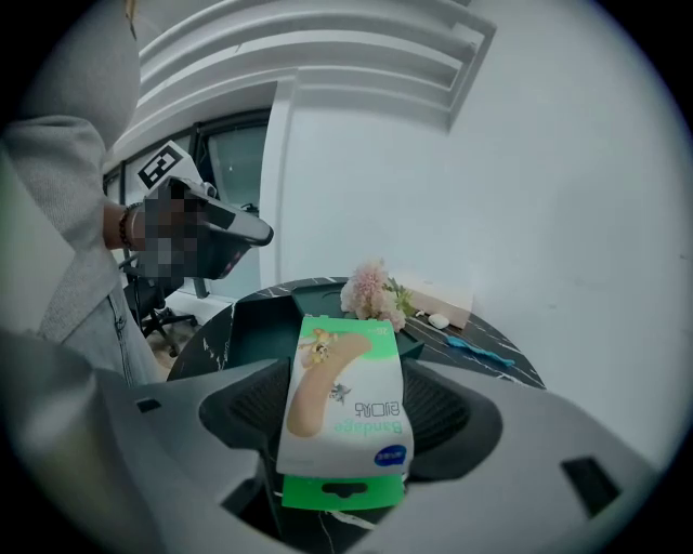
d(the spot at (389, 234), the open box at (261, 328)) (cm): 81
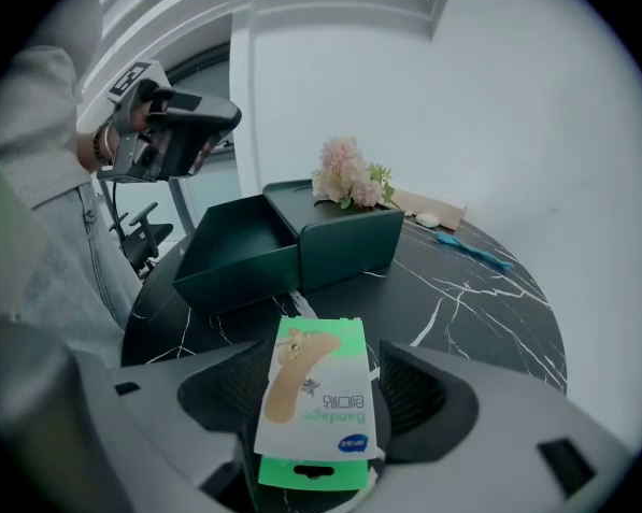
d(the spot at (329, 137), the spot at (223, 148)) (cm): 84
